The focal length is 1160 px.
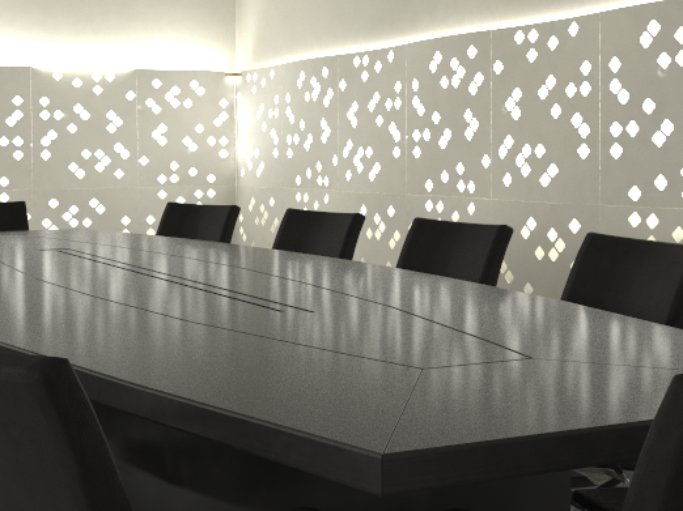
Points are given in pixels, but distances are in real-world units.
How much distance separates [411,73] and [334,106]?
0.69 meters

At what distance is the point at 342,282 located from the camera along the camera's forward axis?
2556 millimetres

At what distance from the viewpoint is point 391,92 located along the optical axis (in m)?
5.14

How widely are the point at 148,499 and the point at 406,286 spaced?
0.76m

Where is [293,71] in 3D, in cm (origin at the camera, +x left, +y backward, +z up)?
(24, -590, 94)

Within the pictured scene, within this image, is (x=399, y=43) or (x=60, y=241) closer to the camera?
(x=60, y=241)

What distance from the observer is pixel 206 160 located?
21.4 ft

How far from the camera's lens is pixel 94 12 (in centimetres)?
627

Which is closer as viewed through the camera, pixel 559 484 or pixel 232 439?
pixel 232 439

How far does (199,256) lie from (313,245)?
63 centimetres

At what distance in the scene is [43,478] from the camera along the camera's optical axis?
3.60 feet

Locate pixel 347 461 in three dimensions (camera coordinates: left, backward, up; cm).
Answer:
(0, -115, -20)

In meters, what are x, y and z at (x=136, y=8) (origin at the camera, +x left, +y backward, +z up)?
(1.15, -6.39, 1.39)

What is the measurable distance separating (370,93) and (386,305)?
3.23 m

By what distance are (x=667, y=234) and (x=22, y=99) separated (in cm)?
354

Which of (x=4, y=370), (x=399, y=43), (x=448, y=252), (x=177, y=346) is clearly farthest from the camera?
(x=399, y=43)

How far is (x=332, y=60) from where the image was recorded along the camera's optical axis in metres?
5.57

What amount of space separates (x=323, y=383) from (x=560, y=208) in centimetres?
287

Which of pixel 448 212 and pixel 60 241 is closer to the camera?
pixel 60 241

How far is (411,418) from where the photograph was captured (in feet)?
4.14

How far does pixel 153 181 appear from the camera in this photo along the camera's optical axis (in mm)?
6382

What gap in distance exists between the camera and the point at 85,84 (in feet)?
20.2

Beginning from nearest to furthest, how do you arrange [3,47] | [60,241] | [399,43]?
1. [60,241]
2. [399,43]
3. [3,47]
